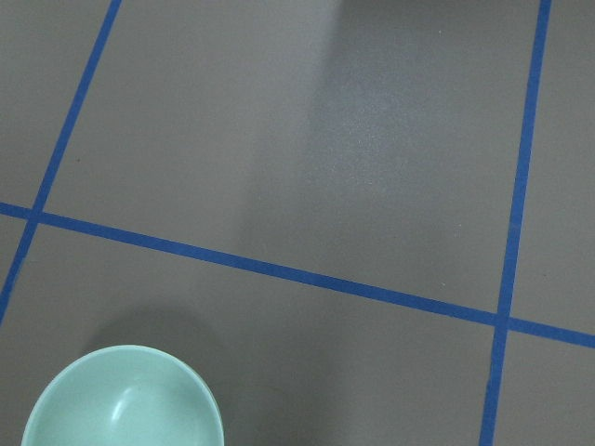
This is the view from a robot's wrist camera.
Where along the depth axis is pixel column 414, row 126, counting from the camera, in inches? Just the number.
14.8

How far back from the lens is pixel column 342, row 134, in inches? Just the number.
14.9

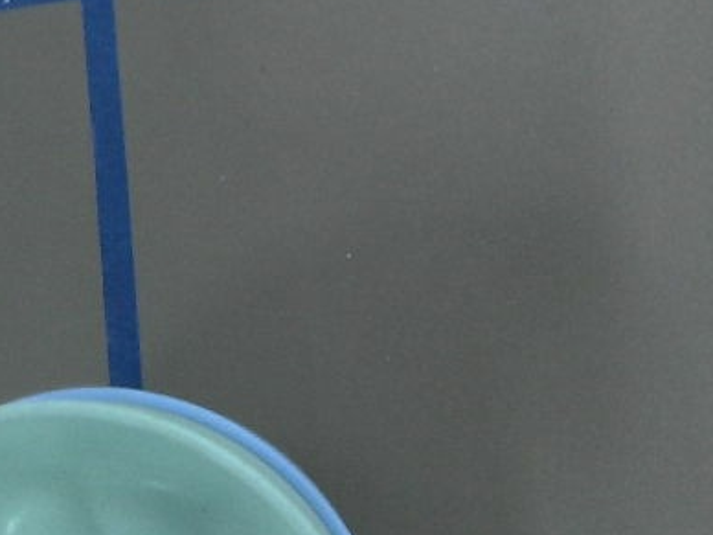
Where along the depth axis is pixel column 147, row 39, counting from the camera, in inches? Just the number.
9.8

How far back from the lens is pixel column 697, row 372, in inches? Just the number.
9.3

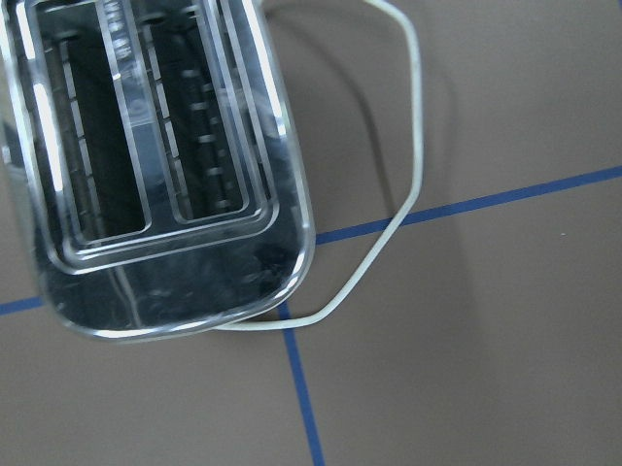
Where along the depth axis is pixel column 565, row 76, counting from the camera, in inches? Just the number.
17.3

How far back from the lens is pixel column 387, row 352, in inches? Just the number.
16.3

